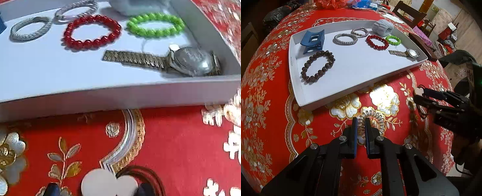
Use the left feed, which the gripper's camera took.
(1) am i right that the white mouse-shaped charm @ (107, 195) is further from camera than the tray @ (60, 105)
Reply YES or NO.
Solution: NO
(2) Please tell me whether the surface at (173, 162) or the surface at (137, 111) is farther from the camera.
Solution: That would be the surface at (137, 111).
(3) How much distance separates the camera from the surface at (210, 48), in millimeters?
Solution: The surface at (210, 48) sits about 192 mm away.
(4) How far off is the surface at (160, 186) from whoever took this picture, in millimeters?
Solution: Roughly 122 mm.
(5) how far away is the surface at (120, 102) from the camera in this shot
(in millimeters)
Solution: Roughly 149 mm.
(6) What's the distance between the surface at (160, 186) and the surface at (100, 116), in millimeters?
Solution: 69 mm
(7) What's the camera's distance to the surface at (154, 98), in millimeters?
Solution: 149 mm.
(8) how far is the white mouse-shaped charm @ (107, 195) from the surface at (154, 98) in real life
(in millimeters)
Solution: Around 76 mm.
